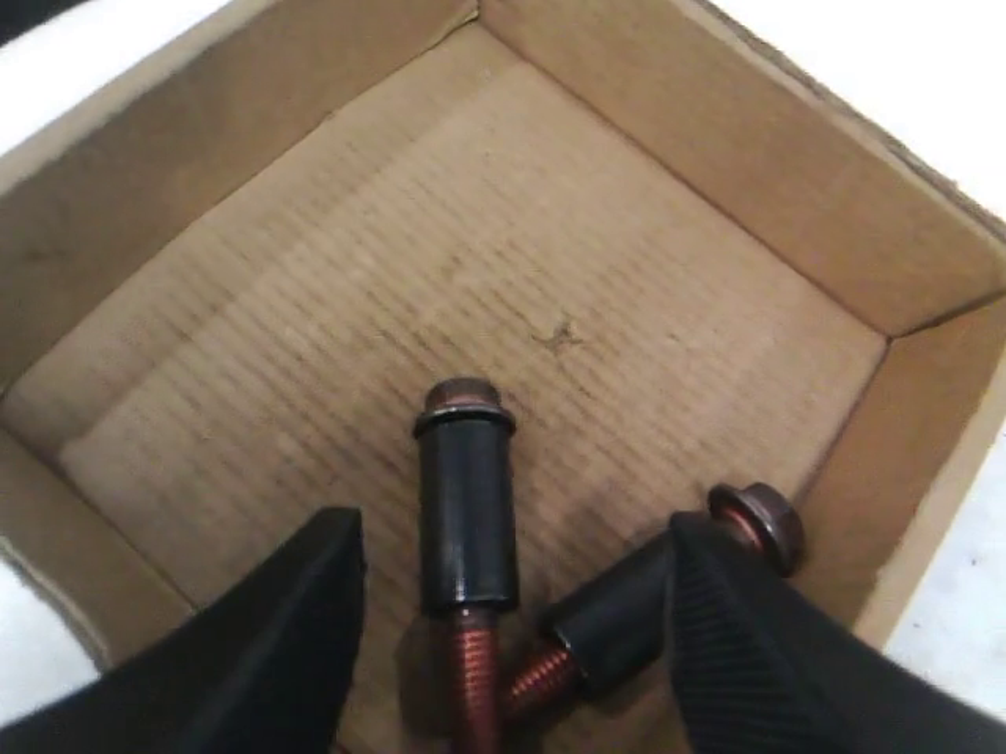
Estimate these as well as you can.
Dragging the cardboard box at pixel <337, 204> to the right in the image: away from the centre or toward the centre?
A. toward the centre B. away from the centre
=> A
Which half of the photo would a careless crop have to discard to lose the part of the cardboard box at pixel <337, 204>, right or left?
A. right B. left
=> B
